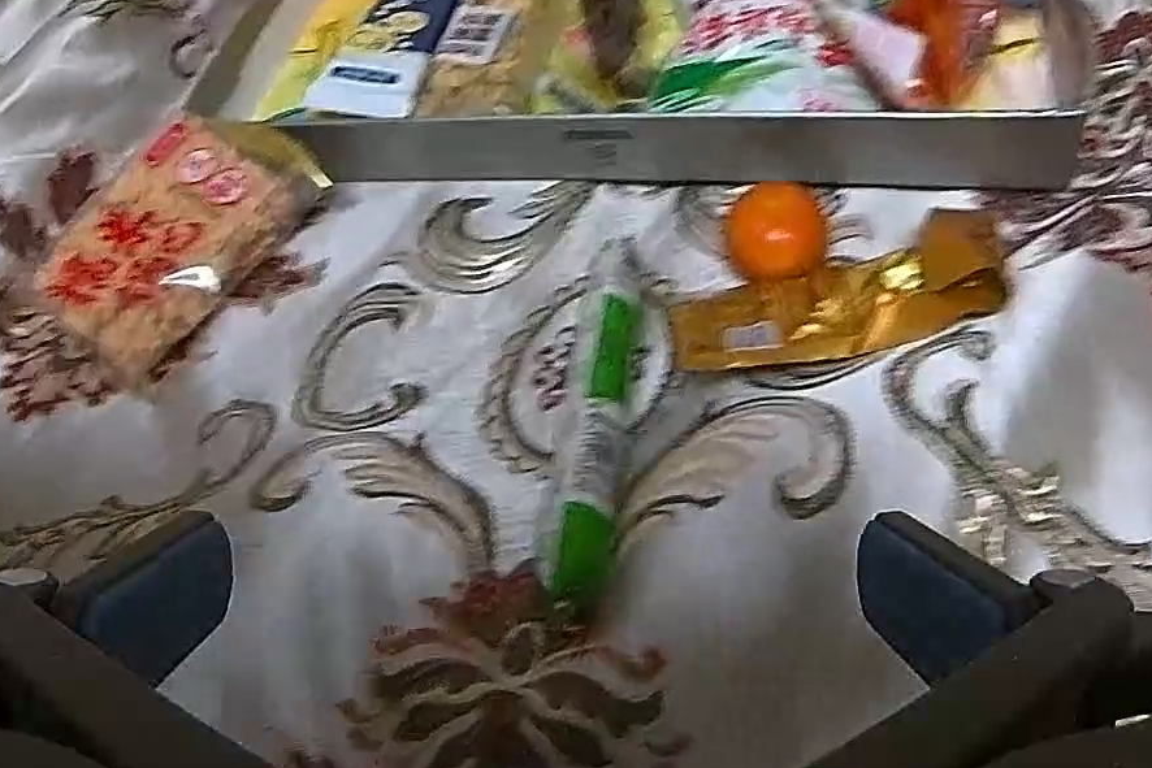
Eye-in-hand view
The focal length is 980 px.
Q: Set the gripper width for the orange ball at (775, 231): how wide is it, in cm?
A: 3.2
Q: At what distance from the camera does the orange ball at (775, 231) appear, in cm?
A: 28.8
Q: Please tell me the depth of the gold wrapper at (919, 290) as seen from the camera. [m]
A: 0.253
